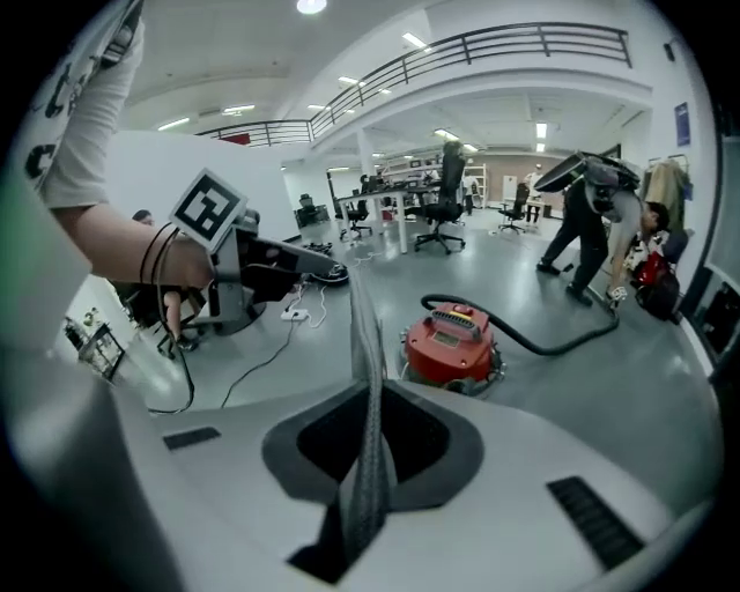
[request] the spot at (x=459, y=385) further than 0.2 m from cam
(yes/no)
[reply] yes
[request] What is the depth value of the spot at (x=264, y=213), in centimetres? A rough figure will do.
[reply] Somewhere near 344 cm.
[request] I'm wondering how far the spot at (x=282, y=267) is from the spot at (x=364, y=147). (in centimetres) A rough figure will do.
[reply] Roughly 491 cm in a straight line.
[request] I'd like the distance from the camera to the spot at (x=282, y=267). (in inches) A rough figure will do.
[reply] Estimated at 8 in.
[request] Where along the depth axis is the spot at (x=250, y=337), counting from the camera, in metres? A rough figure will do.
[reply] Looks like 1.18 m.
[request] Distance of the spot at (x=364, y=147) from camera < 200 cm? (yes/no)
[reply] no
